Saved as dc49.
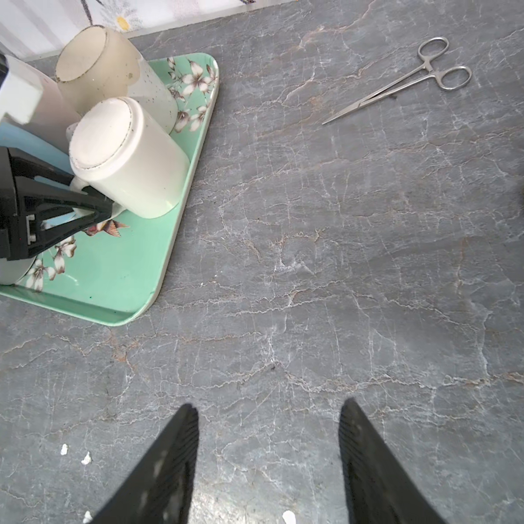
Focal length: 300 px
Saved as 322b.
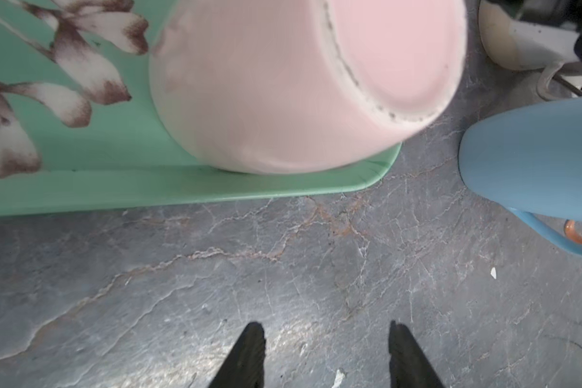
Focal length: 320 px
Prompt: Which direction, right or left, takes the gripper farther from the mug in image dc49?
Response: right

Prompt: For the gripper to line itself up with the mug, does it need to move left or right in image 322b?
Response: right

